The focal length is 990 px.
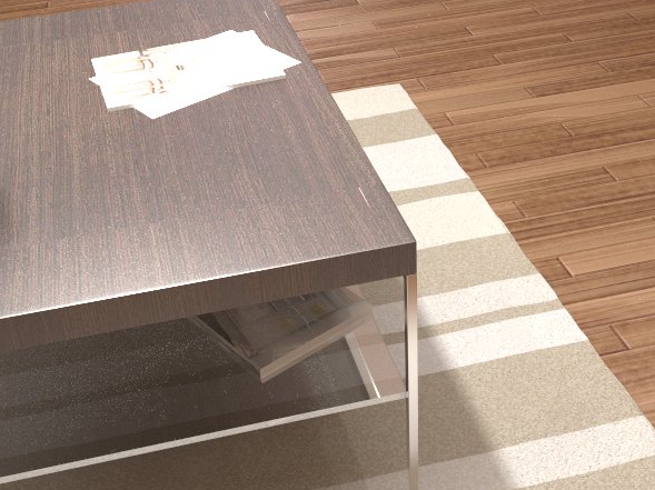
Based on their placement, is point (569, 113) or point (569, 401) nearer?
point (569, 401)

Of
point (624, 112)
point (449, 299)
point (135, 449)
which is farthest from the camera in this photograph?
point (624, 112)

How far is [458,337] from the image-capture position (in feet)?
6.70

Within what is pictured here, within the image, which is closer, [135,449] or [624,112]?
[135,449]

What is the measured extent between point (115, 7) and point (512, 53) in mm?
1493

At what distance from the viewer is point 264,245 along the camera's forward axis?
1376mm

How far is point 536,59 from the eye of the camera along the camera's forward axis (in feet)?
10.4

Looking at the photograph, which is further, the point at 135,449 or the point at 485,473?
the point at 485,473

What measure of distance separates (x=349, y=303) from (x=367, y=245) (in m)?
0.36

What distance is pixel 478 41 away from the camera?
3315mm

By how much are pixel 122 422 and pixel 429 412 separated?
62 cm

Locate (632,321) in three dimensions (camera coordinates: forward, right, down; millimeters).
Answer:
(2067, 635, 160)

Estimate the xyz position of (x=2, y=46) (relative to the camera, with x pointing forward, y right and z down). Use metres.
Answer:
(2.04, -0.68, -0.41)

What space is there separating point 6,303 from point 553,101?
2.02 m

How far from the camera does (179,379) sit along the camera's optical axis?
159 cm

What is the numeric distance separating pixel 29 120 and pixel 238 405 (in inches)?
25.4

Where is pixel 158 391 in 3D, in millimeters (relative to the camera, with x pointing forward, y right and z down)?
(1567, -268, 232)

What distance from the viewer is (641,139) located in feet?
8.86

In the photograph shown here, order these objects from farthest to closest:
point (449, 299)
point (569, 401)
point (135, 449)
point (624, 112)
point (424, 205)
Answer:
point (624, 112)
point (424, 205)
point (449, 299)
point (569, 401)
point (135, 449)

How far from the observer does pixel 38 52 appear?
6.56 ft

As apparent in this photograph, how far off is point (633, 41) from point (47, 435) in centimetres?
245

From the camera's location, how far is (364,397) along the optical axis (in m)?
1.53

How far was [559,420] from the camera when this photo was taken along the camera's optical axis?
1.83 metres
